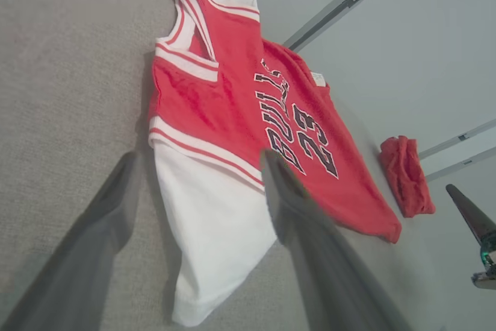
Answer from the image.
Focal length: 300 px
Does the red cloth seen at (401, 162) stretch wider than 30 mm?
yes
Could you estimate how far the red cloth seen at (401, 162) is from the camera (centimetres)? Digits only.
53.4
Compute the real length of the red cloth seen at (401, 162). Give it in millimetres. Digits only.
142
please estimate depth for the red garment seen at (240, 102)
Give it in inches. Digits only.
11.7
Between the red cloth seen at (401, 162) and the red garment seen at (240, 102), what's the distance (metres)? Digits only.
0.408
